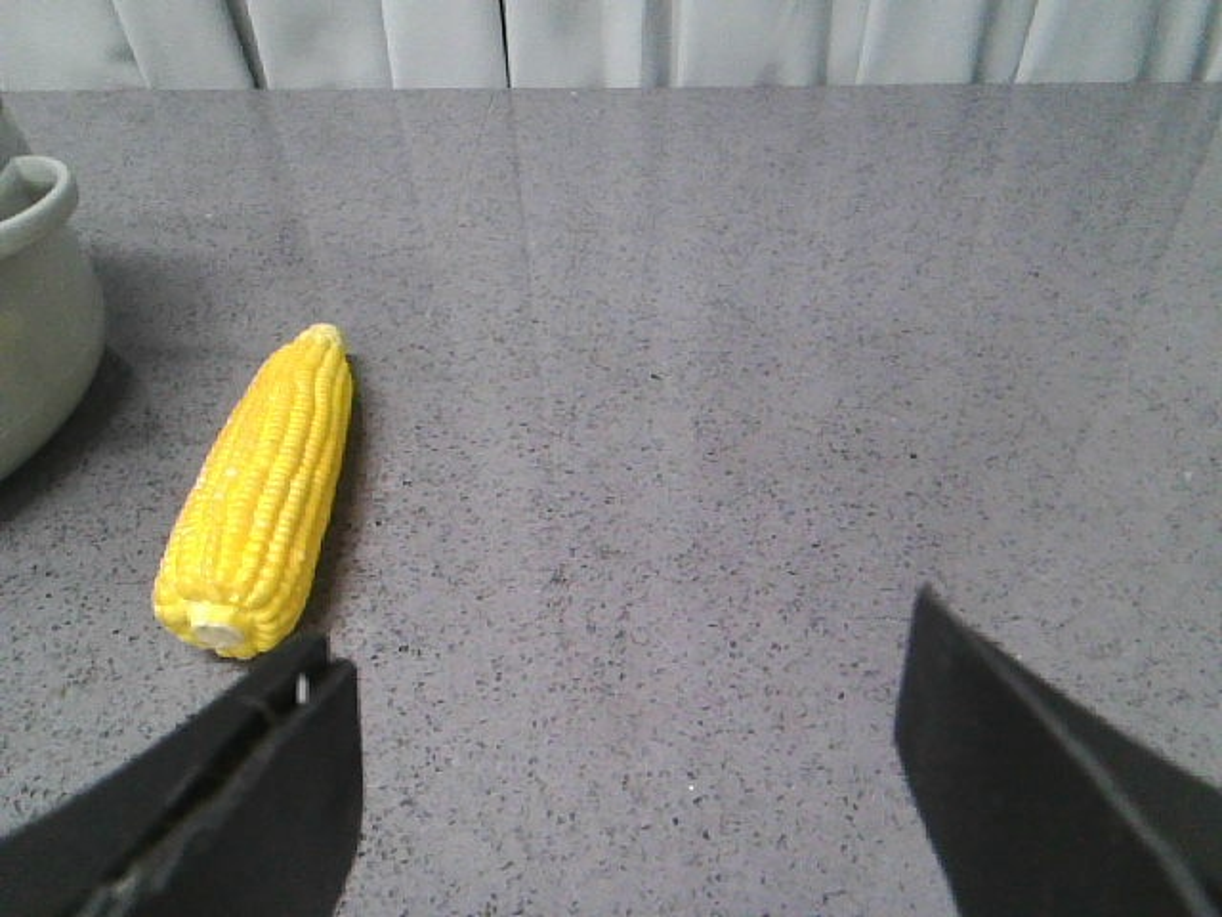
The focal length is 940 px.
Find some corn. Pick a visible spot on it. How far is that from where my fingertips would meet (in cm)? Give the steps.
Where the fingertips would meet: pixel (629, 694), depth ≈ 11.7 cm
Corn: pixel (235, 574), depth ≈ 32.1 cm
Forward = object depth - fingertip depth = 32.1 - 11.7 = 20.4 cm
Right of the fingertips ≈ -12.8 cm
Down from the fingertips ≈ 1.5 cm
Straight-line distance = √(forward² + right² + down²) = √(20.4² + (-12.8)² + 1.5²) = 24.1 cm
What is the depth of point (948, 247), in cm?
54.6
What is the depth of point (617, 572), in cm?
37.1
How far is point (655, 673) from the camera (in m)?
0.336
